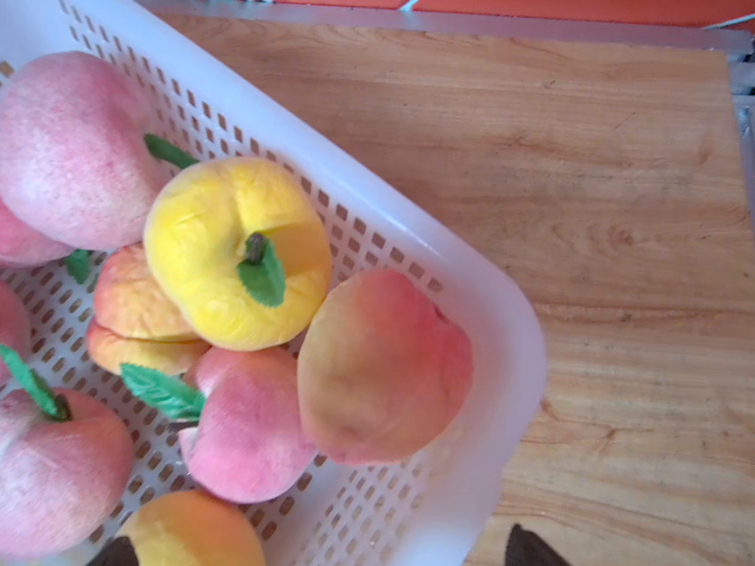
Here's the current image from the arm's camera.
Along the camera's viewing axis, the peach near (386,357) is 14.3cm out.
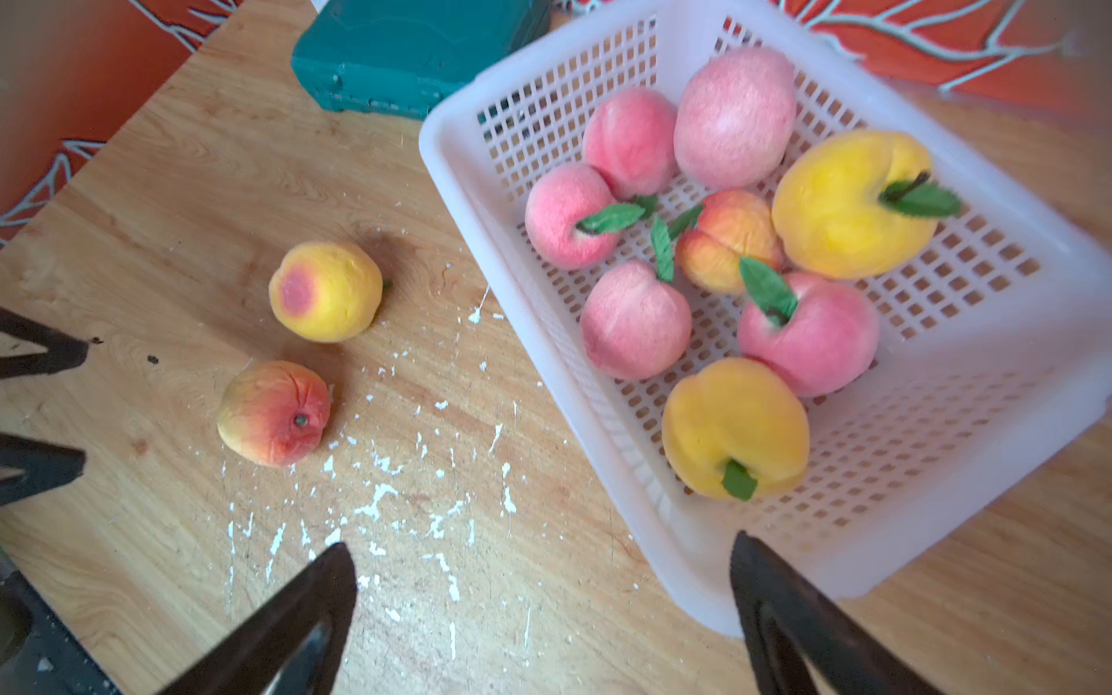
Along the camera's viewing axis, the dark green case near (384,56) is 39.3cm out.
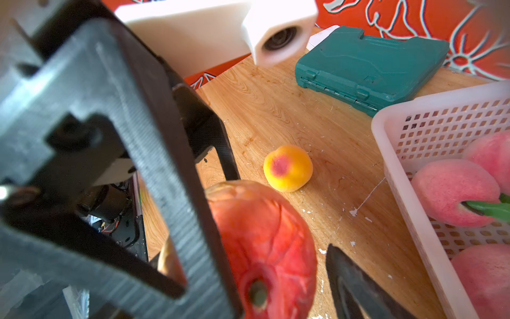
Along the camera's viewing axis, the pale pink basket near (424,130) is 25.4cm out.
